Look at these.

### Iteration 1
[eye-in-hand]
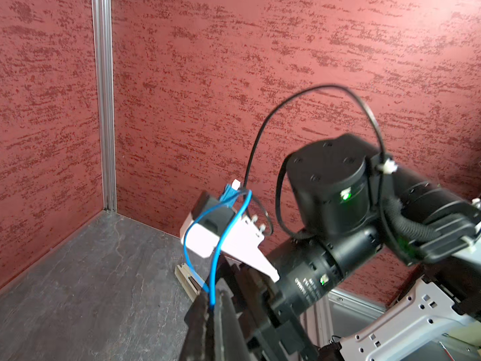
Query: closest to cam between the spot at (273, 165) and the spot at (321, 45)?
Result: the spot at (321, 45)
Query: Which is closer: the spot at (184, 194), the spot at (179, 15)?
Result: the spot at (179, 15)
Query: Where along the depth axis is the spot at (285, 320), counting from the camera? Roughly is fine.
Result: 19 centimeters
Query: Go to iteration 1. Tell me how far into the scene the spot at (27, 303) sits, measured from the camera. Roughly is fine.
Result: 48 centimeters

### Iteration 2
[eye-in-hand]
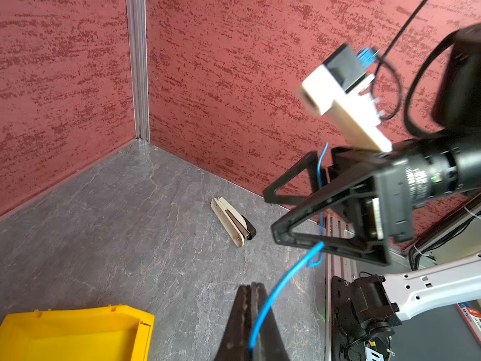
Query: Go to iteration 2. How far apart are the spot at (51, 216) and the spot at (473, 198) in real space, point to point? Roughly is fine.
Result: 105 centimeters

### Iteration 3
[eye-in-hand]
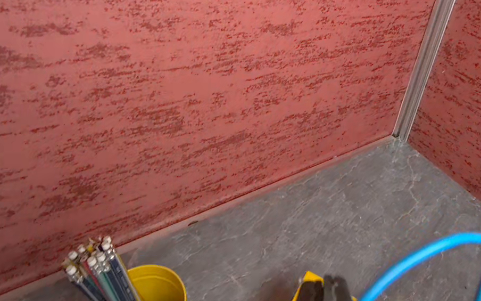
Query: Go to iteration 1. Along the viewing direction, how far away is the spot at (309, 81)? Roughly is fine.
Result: 56 centimeters
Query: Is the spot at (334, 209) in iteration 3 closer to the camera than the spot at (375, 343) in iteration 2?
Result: no
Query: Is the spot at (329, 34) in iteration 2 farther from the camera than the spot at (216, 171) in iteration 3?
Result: no
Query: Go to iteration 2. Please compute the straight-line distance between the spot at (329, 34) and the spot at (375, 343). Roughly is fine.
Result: 66 centimeters
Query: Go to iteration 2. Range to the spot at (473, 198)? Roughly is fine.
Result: 52 centimeters
